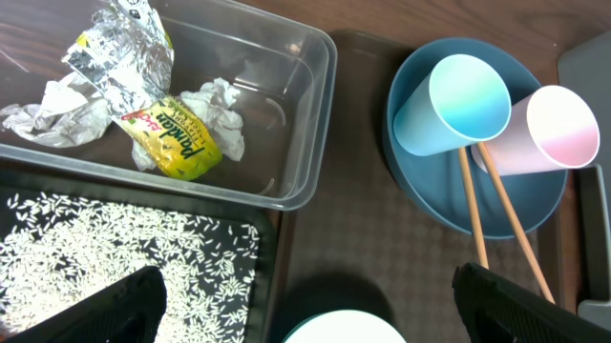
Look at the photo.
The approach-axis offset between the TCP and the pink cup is 211mm.
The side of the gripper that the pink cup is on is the right.
